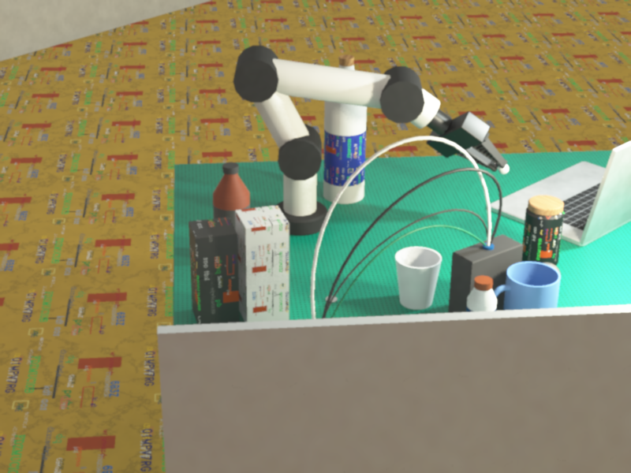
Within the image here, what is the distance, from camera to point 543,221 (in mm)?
2171

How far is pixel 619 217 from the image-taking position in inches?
93.05

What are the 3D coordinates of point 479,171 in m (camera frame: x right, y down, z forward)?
(0.269, -0.107, 1.915)

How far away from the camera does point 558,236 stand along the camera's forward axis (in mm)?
2194

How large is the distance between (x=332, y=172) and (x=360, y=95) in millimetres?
269

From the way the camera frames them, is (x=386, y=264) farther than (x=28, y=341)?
No

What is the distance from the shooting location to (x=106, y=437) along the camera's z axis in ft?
8.985

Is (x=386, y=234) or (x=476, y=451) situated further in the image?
(x=386, y=234)

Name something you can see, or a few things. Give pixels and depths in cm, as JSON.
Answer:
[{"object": "jar", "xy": [543, 229], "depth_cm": 217.9}, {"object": "bottle", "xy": [344, 146], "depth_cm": 242.2}]

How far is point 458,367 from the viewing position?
1675 millimetres

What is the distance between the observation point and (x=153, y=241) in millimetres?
3646

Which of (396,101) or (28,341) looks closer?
(396,101)

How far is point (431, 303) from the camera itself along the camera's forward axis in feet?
6.878

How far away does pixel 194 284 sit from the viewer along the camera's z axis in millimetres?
2012

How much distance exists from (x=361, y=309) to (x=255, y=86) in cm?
47.6

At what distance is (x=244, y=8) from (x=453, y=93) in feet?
5.217

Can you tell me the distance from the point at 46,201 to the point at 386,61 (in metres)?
1.953

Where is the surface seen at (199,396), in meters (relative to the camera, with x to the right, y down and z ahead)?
(-0.164, 0.226, 1.651)
